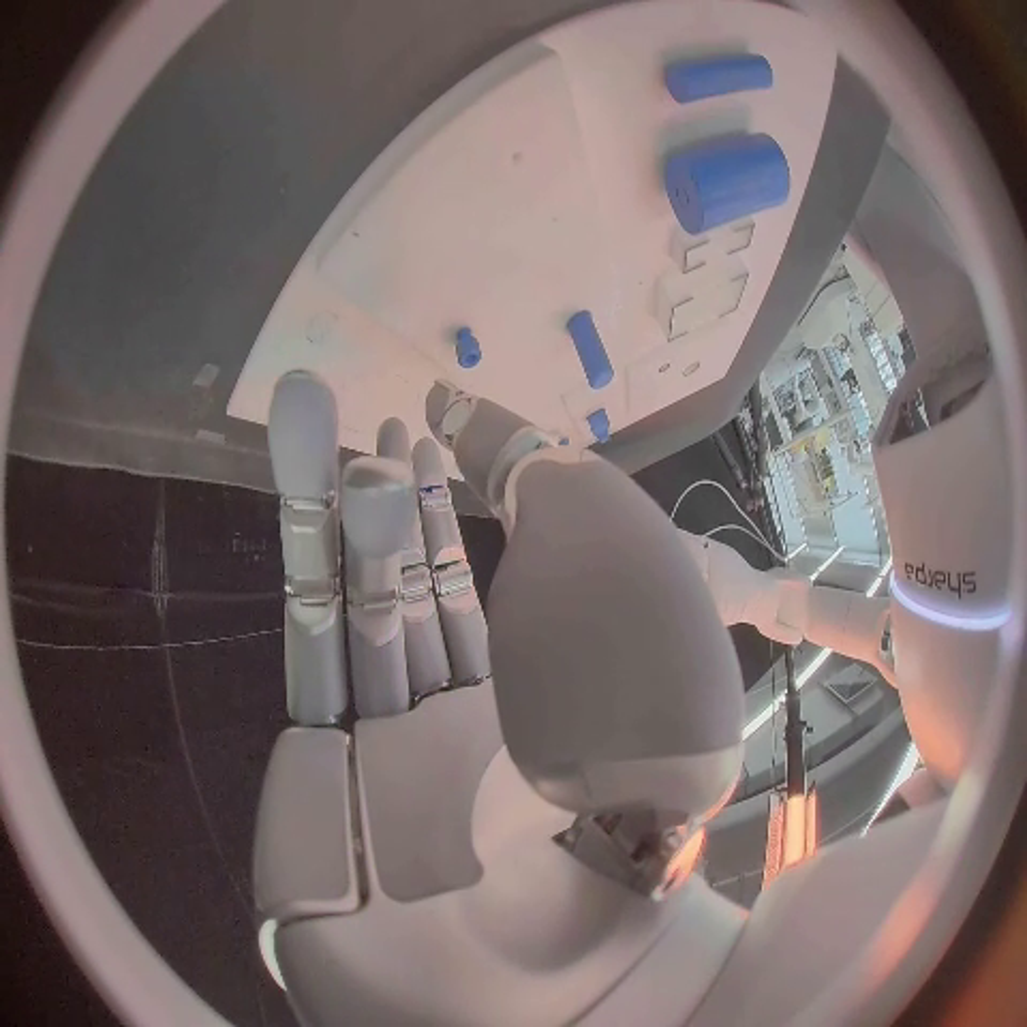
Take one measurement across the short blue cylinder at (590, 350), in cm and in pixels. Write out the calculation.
True size ≈ 4.3 cm
Opposite edges: (575, 313), (605, 386)
Size in pixels = sqrt((605 - 575)^2 + (386 - 313)^2) = 79 px
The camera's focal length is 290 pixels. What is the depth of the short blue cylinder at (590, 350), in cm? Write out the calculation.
Distance = focal length * true size / size in pixels = 290 * 4.3 / 79 = 15.8 cm
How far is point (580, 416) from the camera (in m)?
0.31
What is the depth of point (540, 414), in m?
0.28
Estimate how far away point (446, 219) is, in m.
0.09
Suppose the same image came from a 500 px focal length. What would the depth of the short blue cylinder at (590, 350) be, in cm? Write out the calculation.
Distance = focal length * true size / size in pixels = 500 * 4.3 / 79 = 27.2 cm
